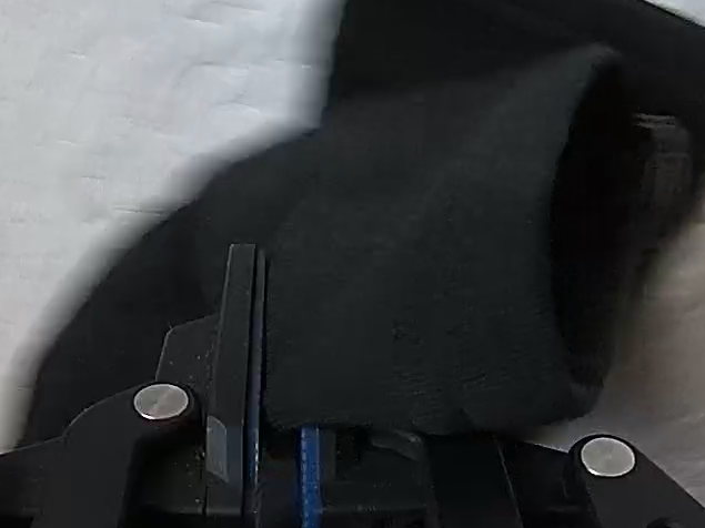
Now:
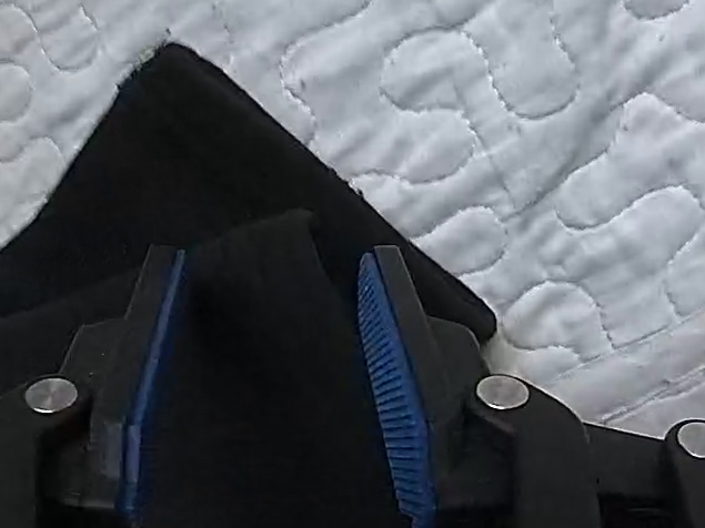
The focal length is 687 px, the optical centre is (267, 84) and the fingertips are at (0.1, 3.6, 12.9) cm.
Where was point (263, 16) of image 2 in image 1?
out of view
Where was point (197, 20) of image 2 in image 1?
out of view
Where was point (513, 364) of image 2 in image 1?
out of view
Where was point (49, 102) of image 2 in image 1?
[264, 21]
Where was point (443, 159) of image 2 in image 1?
out of view
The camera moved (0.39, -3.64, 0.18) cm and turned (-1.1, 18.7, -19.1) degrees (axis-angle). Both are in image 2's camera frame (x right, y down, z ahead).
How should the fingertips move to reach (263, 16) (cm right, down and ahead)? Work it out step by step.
Match in image 1: out of view, so can't triangulate
Estimated depth ≈ 16.7 cm
Right of the camera = (x - centre x) * depth / focal length = (263 - 267) * 16.7 / 687 = -0.1 cm
Down from the camera = (y - centre y) * depth / focal length = (16 - 84) * 16.7 / 687 = -1.7 cm
From the fingertips = (right, down, depth) - fingertips = (-0.1, -1.7, 16.7) - (0.1, 3.6, 12.9) = (-0.2, -5.3, 3.8) cm
Between the fingers? no
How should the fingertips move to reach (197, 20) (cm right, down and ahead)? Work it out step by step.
Match in image 1: out of view, so can't triangulate
Estimated depth ≈ 17.3 cm
Right of the camera = (x - centre x) * depth / focal length = (197 - 267) * 17.3 / 687 = -1.8 cm
Down from the camera = (y - centre y) * depth / focal length = (20 - 84) * 17.3 / 687 = -1.6 cm
From the fingertips = (right, down, depth) - fingertips = (-1.8, -1.6, 17.3) - (0.1, 3.6, 12.9) = (-1.9, -5.2, 4.4) cm
Between the fingers? no
